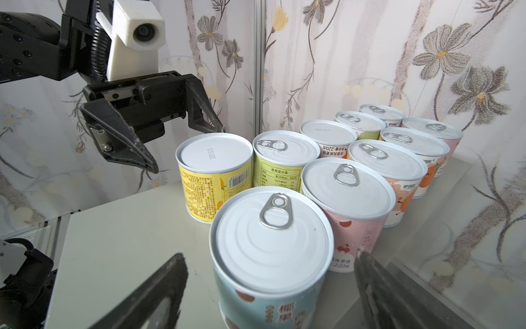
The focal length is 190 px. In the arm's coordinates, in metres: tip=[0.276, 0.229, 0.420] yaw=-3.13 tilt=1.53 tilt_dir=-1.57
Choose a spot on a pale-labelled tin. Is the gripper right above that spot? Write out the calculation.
Pale-labelled tin: pixel (271, 231)
Where the gripper would land: (267, 269)
Gap right in the image ≈ 0.002 m
Gap up in the image ≈ 0.023 m
Image right, in the arm's axes = (cos(yaw), sin(yaw)) = (cos(-3.13), sin(-3.13)) = (-1.000, -0.012)
Image up, in the arm's axes = (-sin(yaw), cos(yaw)) = (0.012, -1.000)
Move = gap right × image right + gap up × image up = 0.002 × (-1.000, -0.012) + 0.023 × (0.012, -1.000) = (-0.002, -0.023) m
New position = tip + move = (0.276, 0.229) + (-0.002, -0.023) = (0.274, 0.206) m
Length of the move = √((-0.002)² + (-0.023)²) = 0.023 m
Lined up (within 0.02 m)? 0.023 ≥ 0.02, so no
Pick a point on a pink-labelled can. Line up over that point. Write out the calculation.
Pink-labelled can: pixel (351, 192)
Where the gripper would land: (267, 269)
Gap right in the image ≈ 0.069 m
Gap up in the image ≈ 0.062 m
Image right, in the arm's axes = (cos(yaw), sin(yaw)) = (cos(-3.13), sin(-3.13)) = (-1.000, -0.012)
Image up, in the arm's axes = (-sin(yaw), cos(yaw)) = (0.012, -1.000)
Move = gap right × image right + gap up × image up = 0.069 × (-1.000, -0.012) + 0.062 × (0.012, -1.000) = (-0.068, -0.063) m
New position = tip + move = (0.276, 0.229) + (-0.068, -0.063) = (0.208, 0.166) m
Length of the move = √((-0.068)² + (-0.063)²) = 0.093 m
Lined up already (within 0.02 m)? 0.093 ≥ 0.02, so no
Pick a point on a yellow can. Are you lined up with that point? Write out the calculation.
Yellow can: pixel (214, 155)
Where the gripper would land: (267, 269)
Gap right in the image ≈ -0.053 m
Gap up in the image ≈ 0.105 m
Image right, in the arm's axes = (cos(yaw), sin(yaw)) = (cos(-3.13), sin(-3.13)) = (-1.000, -0.012)
Image up, in the arm's axes = (-sin(yaw), cos(yaw)) = (0.012, -1.000)
Move = gap right × image right + gap up × image up = -0.053 × (-1.000, -0.012) + 0.105 × (0.012, -1.000) = (0.054, -0.104) m
New position = tip + move = (0.276, 0.229) + (0.054, -0.104) = (0.330, 0.125) m
Length of the move = √(0.054² + (-0.104)²) = 0.117 m
Lined up (within 0.02 m)? 0.117 ≥ 0.02, so no
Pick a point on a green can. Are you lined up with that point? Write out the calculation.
Green can: pixel (285, 150)
Where the gripper would land: (267, 269)
Gap right in the image ≈ 0.020 m
Gap up in the image ≈ 0.125 m
Image right, in the arm's axes = (cos(yaw), sin(yaw)) = (cos(-3.13), sin(-3.13)) = (-1.000, -0.012)
Image up, in the arm's axes = (-sin(yaw), cos(yaw)) = (0.012, -1.000)
Move = gap right × image right + gap up × image up = 0.020 × (-1.000, -0.012) + 0.125 × (0.012, -1.000) = (-0.018, -0.125) m
New position = tip + move = (0.276, 0.229) + (-0.018, -0.125) = (0.258, 0.104) m
Length of the move = √((-0.018)² + (-0.125)²) = 0.126 m
Lined up (within 0.02 m)? 0.126 ≥ 0.02, so no
